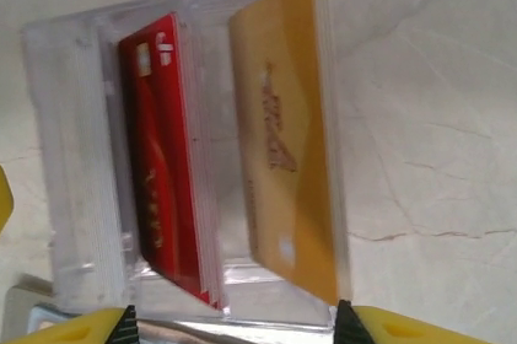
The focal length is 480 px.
In the picture, would the gold card at pixel x=292, y=204 be moved right or left to get to the red card at pixel x=151, y=55?
Options: right | left
Answer: left
With the red card at pixel x=151, y=55 as the reference, is the gold card at pixel x=292, y=204 down or up on screen?
Options: up | down
Answer: down
